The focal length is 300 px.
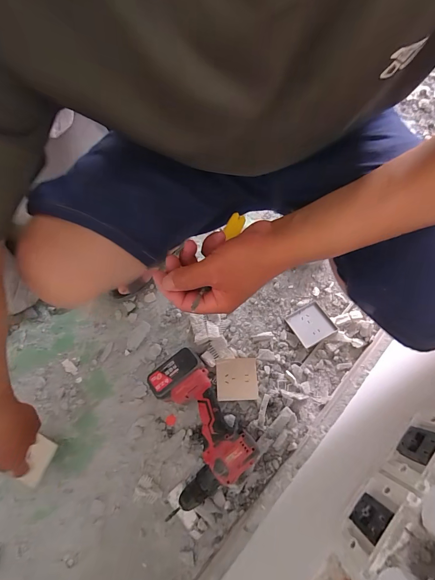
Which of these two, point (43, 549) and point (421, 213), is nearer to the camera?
point (421, 213)

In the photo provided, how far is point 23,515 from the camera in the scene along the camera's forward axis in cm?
60.1

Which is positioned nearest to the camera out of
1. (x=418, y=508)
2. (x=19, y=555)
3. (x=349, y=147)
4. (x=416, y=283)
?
(x=418, y=508)

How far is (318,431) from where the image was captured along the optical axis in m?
0.553

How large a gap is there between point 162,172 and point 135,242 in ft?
0.311

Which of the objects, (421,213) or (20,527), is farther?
(20,527)

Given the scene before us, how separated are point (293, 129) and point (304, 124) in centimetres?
1.1

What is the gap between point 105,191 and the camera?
1.056 ft

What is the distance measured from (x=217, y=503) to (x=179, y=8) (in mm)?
701

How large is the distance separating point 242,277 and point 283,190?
0.229 meters

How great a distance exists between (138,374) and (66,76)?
577 millimetres

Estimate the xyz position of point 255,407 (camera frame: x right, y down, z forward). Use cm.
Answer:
(7.9, 24.4, 62.1)

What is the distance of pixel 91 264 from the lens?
32.2cm

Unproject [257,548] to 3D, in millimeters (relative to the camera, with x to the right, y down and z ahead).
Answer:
(65, 423, 488)

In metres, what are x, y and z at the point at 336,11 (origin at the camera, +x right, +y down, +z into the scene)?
(0.074, -0.174, 0.187)

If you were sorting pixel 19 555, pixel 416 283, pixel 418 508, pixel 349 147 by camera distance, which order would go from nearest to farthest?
1. pixel 418 508
2. pixel 416 283
3. pixel 349 147
4. pixel 19 555

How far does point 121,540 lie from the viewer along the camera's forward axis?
579 mm

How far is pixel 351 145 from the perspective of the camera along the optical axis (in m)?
0.379

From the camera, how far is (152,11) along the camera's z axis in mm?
182

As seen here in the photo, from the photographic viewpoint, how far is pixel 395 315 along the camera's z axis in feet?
1.071

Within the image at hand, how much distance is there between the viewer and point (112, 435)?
0.638 meters

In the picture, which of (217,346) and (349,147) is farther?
(217,346)

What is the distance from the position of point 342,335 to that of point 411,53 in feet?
1.753
